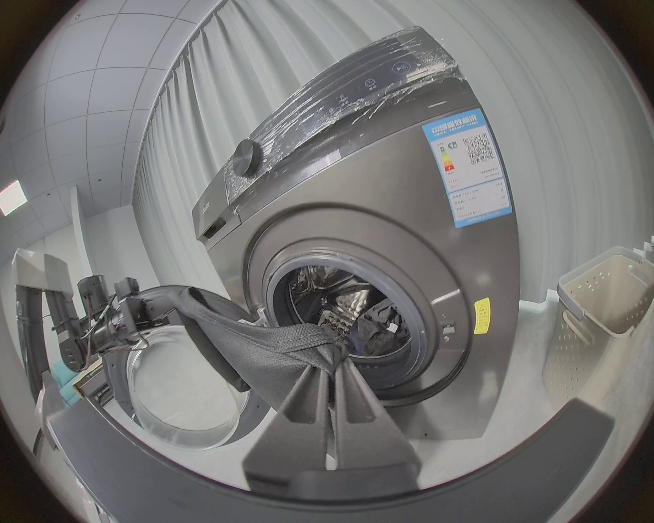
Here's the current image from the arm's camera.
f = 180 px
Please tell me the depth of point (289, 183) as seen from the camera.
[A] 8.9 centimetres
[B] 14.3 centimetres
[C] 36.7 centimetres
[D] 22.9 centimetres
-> [D] 22.9 centimetres
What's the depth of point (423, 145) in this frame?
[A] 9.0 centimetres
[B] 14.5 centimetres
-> [B] 14.5 centimetres
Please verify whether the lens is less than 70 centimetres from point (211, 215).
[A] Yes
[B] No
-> [A] Yes
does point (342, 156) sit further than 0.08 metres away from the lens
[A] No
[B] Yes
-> [B] Yes
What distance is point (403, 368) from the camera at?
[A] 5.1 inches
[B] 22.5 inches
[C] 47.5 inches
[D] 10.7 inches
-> [D] 10.7 inches
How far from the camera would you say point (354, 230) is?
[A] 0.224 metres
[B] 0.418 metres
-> [A] 0.224 metres
